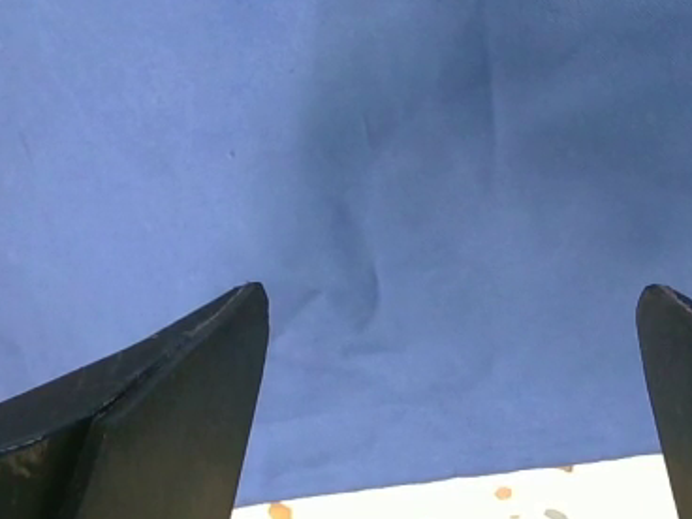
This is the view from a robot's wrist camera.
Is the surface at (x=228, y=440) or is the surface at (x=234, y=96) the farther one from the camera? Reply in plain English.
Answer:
The surface at (x=234, y=96) lies farther out.
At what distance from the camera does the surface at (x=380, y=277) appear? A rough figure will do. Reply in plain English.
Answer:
I'd estimate 22 cm.
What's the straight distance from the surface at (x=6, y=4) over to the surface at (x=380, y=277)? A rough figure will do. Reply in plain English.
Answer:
Straight line: 13 cm.
